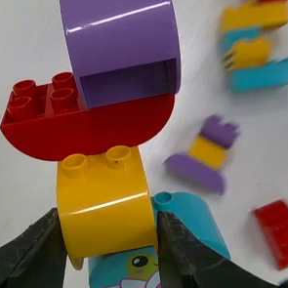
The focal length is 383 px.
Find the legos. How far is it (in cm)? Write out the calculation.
Position in the image: (104, 200)
Endpoints: (93, 155), (114, 252)
Apparent size = √((114 − 93)² + (252 − 155)²) = 99 px
Actual size ≈ 3.7 cm
Distance = focal length × actual size / apparent size = 383 × 3.7 / 99 = 14.3 cm
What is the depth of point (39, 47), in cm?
42.0
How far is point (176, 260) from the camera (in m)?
0.093
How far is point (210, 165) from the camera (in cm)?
35.5
